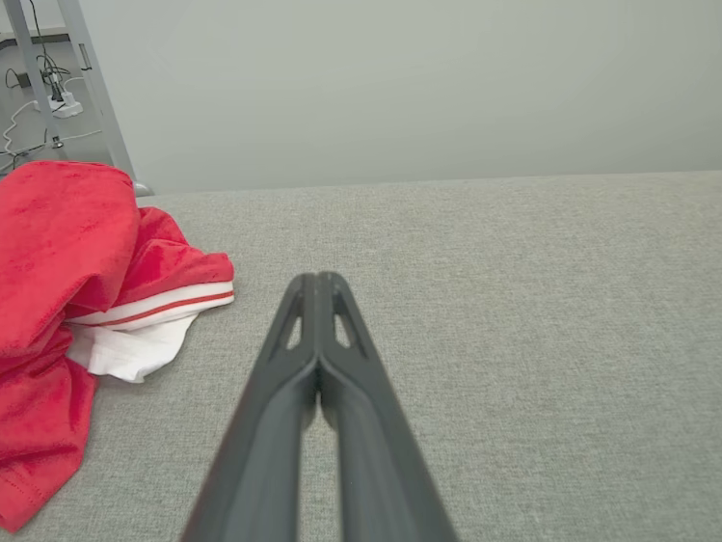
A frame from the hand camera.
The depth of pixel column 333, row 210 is 41.1 cm.
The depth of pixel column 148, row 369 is 25.4 cm.
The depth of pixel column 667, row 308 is 31.0 cm.
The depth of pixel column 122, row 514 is 20.9 cm.
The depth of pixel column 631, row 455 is 23.7 cm.
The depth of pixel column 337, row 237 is 37.0 cm.
